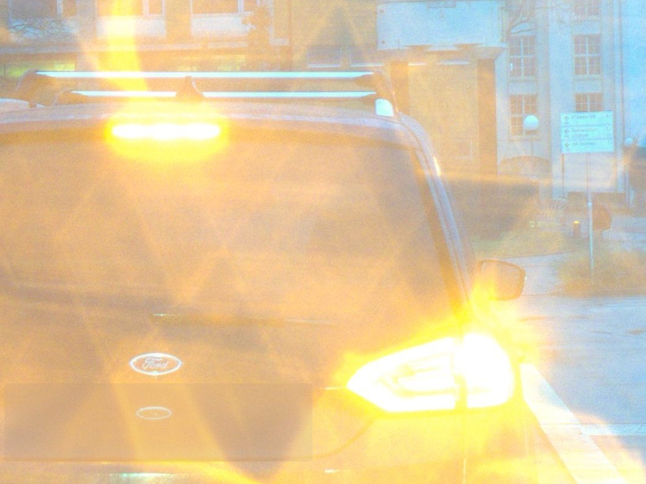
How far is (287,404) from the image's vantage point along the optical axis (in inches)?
187

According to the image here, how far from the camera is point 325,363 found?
15.6ft

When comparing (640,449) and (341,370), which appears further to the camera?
(640,449)

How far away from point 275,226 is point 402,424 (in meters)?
0.54

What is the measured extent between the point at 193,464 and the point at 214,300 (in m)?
0.38

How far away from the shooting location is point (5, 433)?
4.73 meters

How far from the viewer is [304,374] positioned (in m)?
4.78

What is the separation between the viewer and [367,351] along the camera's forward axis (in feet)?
15.6

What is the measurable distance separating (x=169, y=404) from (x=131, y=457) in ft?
0.51

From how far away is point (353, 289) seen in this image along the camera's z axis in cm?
476

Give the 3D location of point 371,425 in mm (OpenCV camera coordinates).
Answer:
(112, 417, 4756)

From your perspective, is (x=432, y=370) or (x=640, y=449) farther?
(x=640, y=449)

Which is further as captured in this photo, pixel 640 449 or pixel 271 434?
pixel 640 449

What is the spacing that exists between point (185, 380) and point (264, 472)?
0.28 meters

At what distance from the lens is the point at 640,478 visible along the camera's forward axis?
41.2 ft

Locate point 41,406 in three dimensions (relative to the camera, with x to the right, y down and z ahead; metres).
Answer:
(-0.63, 0.37, 4.72)

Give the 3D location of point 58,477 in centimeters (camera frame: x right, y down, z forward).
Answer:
(-59, 53, 471)

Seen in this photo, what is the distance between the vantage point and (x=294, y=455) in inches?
186

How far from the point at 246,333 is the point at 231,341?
0.13 ft

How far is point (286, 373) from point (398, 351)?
0.85 feet

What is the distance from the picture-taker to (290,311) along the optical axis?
15.7 ft
